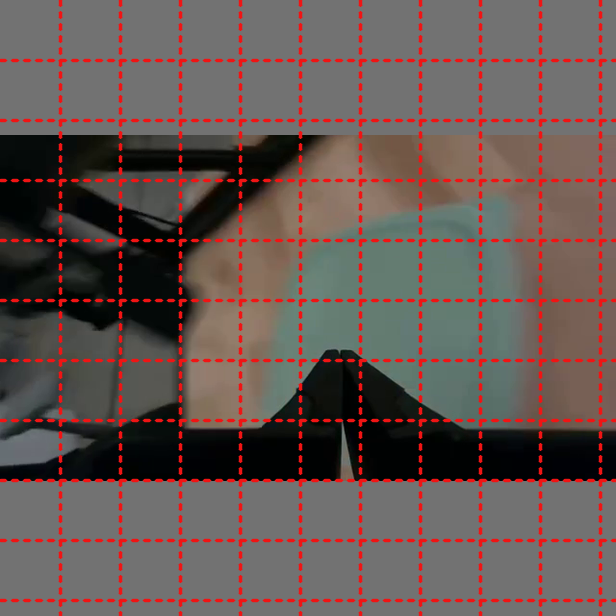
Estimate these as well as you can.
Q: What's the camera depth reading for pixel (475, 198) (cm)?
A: Pixel (475, 198) sits about 25.2 cm away.
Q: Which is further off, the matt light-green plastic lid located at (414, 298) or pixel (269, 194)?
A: Pixel (269, 194), by depth.
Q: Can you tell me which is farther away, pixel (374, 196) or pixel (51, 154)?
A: I think pixel (374, 196).
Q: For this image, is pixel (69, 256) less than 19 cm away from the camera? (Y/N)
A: Y
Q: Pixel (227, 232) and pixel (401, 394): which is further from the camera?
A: Pixel (227, 232) is the farther one.
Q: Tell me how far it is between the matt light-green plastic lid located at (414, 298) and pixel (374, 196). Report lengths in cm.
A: approx 12.5 cm
